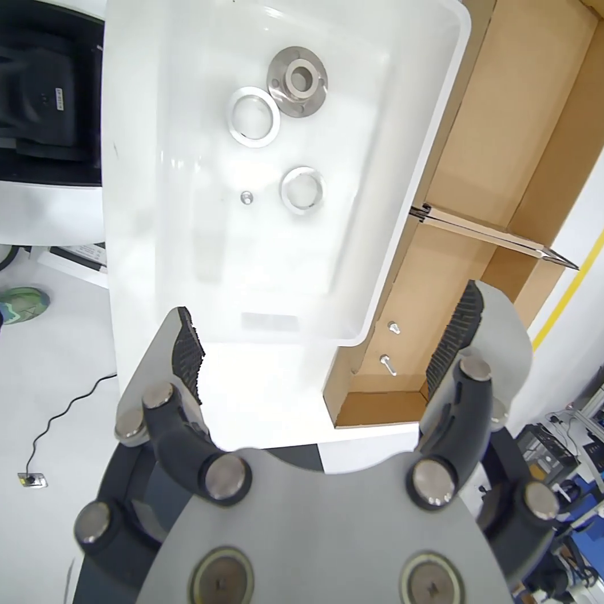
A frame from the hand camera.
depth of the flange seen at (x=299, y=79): 24 cm
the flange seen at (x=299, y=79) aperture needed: 5 cm
